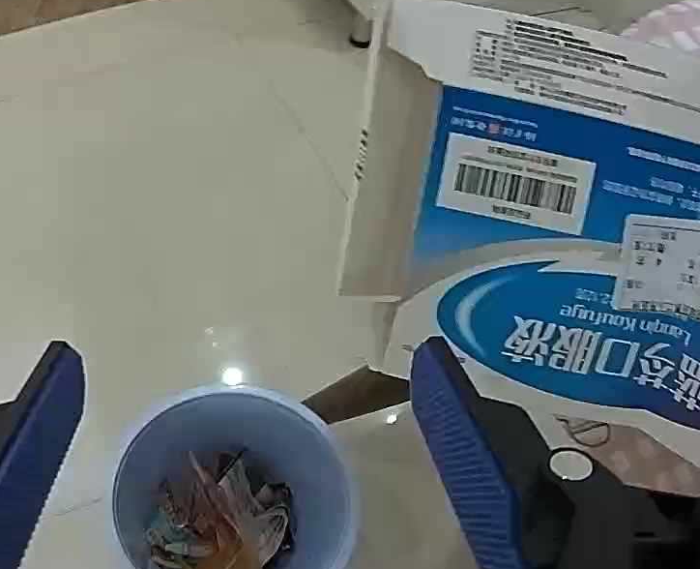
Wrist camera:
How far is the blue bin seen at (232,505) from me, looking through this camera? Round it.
28 inches
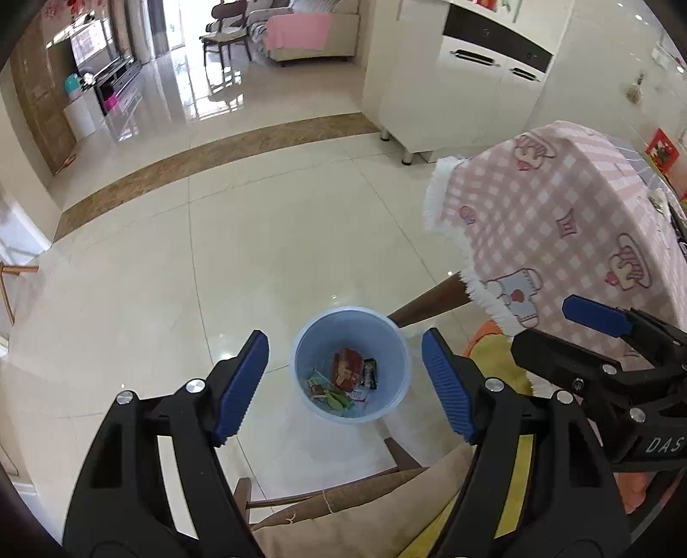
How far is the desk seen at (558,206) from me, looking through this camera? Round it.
7 inches
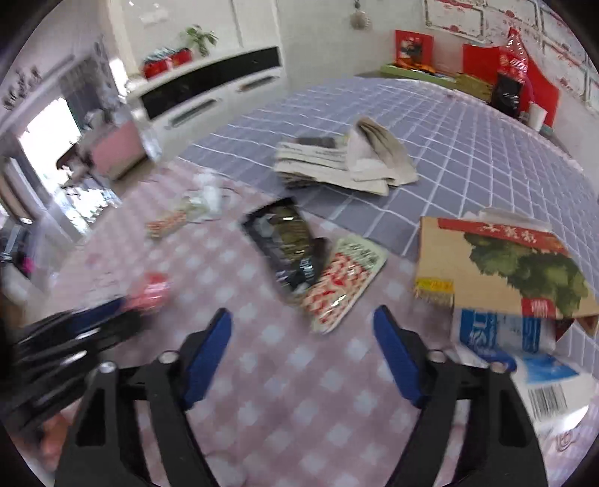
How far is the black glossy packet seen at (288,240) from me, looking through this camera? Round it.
7 inches
